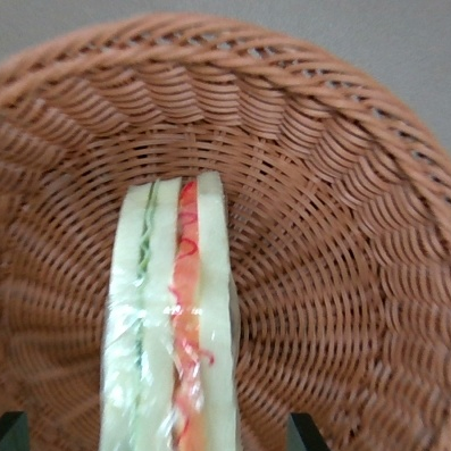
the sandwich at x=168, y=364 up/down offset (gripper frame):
up: 23 mm
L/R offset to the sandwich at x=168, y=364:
right: 3 mm
